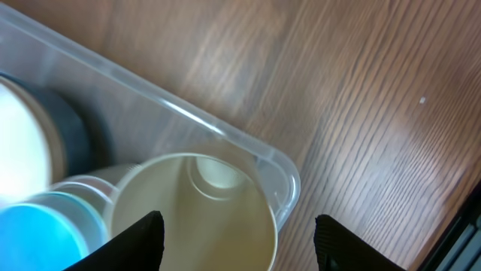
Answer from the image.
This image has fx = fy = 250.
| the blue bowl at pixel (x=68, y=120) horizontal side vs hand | left |
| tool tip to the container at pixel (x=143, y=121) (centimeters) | 24.2 |
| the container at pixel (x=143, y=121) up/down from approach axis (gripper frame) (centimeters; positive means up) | -4.3 |
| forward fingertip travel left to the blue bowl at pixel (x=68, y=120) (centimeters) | 15.3 |
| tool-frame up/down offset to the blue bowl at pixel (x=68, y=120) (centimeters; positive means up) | -2.1 |
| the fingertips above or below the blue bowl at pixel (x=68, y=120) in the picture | below |
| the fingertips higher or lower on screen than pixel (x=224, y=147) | lower |
